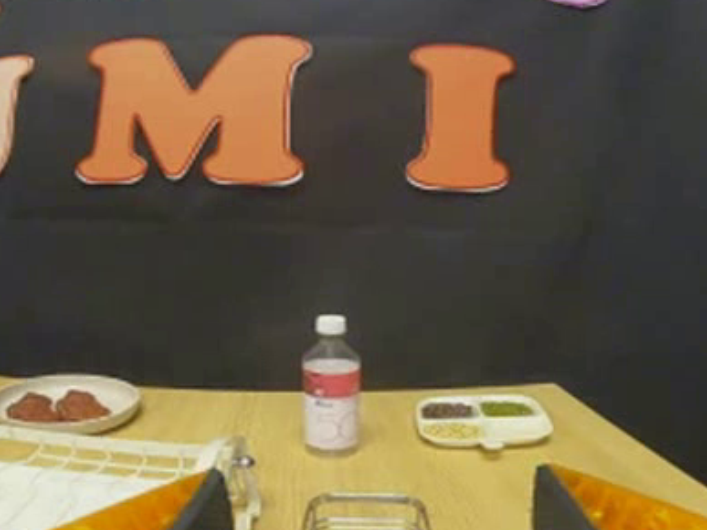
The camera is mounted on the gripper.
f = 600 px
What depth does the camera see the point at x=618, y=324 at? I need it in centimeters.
The point at x=618, y=324 sits 82.8 cm from the camera.
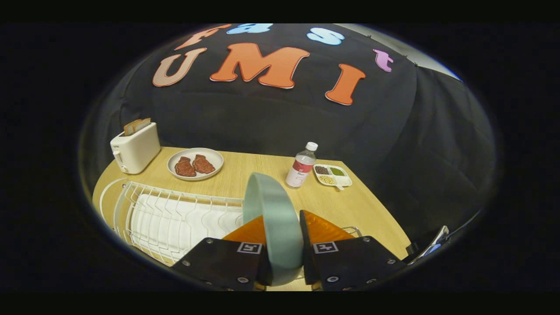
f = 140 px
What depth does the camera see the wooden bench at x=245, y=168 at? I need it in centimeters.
The wooden bench at x=245, y=168 sits 49.4 cm from the camera.
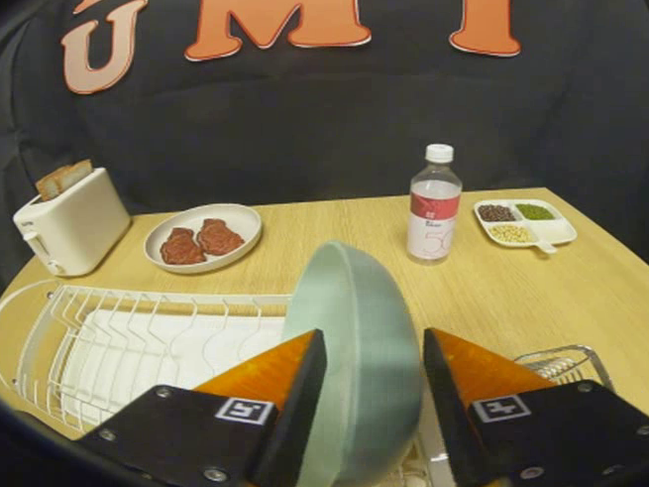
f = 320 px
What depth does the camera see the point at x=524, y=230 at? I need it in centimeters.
The point at x=524, y=230 sits 41.7 cm from the camera.
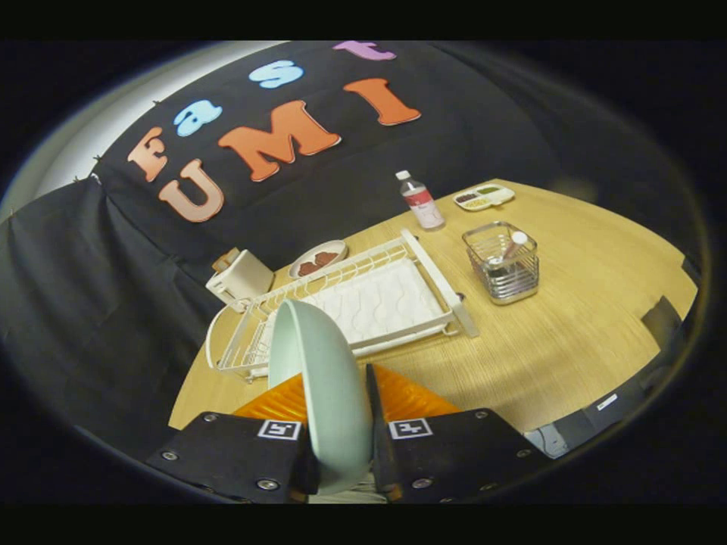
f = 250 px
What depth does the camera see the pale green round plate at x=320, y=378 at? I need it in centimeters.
The pale green round plate at x=320, y=378 sits 9.1 cm from the camera.
